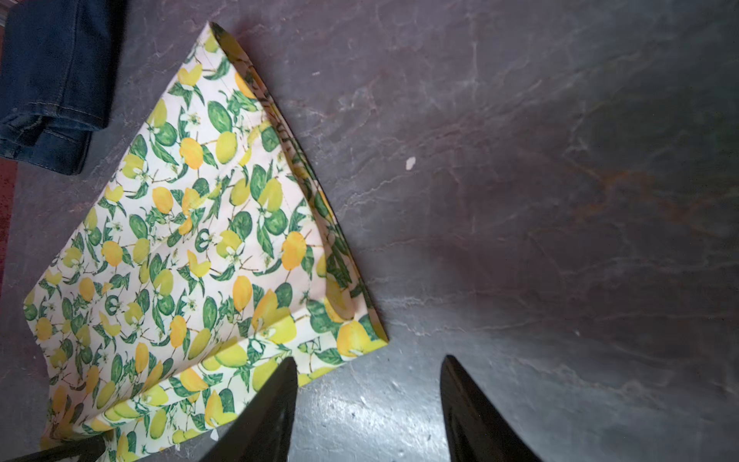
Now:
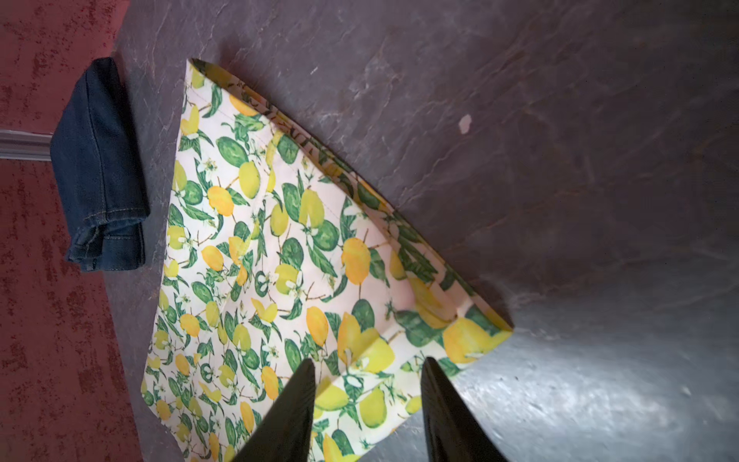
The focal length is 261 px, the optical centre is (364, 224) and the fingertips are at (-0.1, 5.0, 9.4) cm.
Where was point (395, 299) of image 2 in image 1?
[311, 289]
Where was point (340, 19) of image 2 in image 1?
[348, 46]
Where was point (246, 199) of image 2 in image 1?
[217, 162]
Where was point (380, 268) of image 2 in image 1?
[310, 264]
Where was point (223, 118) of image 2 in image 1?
[222, 87]
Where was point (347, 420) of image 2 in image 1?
[238, 381]
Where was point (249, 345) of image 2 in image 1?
[169, 291]
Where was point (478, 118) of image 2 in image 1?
[419, 162]
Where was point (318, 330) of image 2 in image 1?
[241, 297]
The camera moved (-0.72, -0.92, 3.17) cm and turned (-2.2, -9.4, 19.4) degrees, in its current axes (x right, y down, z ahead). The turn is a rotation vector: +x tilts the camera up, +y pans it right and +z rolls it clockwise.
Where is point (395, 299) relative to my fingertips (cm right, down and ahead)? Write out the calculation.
Match in image 1: (311, 289)
Lens distortion: small
Without the rotation = (311, 289) rotated by (2.2, 9.4, -19.4) degrees = (376, 284)
Parallax in x = 376 - 395 = -19 px
Pixels from centre = 376 - 364 = 12 px
Depth = (focal length · move right - pixels from centre · move ahead) / parallax = (261 · (-0.72) - 12 · 3.17) / (-19) = (-187.92 - 38.04) / (-19) = -225.96 / (-19) = 11.9 cm
Right of the camera ≈ 1.4 cm
Down from the camera ≈ 3.2 cm
From the fingertips = (right, down, depth) - fingertips = (1.4, 3.2, 11.9) - (-0.1, 5.0, 9.4) = (1.5, -1.8, 2.5) cm
Would closing now pinch that exact spot? no
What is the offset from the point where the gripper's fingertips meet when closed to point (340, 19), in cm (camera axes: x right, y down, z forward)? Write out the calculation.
Match in image 1: (348, 46)
Lens distortion: small
Without the rotation = (348, 46) rotated by (2.2, 9.4, -19.4) degrees = (329, 43)
Parallax in y = 43 - 19 = 24 px
Pixels from centre = 43 - 224 = -181 px
Depth = (focal length · move down - pixels from centre · move ahead) / parallax = (261 · (-0.92) - (-181) · 3.17) / 24 = (-240.12 - (-573.77)) / 24 = 333.65 / 24 = 13.9 cm
Right of the camera ≈ -1.3 cm
Down from the camera ≈ -10.3 cm
From the fingertips = (right, down, depth) - fingertips = (-1.3, -10.3, 13.9) - (-0.1, 5.0, 9.4) = (-1.2, -15.3, 4.5) cm
Would closing now pinch that exact spot? no
